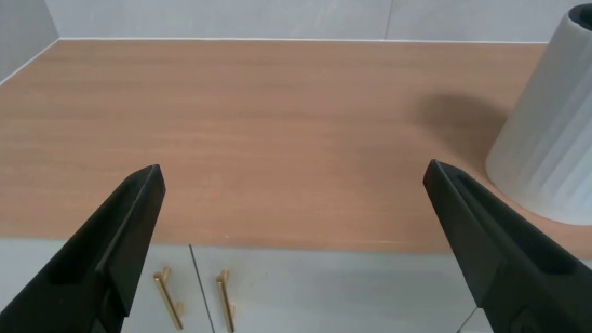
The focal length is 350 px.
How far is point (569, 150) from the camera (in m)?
0.351
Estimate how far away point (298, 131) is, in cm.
54.6
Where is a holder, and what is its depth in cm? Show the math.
Location: (563, 121)
Edges: (551, 38), (551, 218)
Size in the image = 218 − 38 = 180 px
Real size ≈ 19.5 cm
Depth = focal length × real size / size in the image = 350 × 19.5 / 180 = 37.9 cm
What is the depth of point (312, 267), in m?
0.437
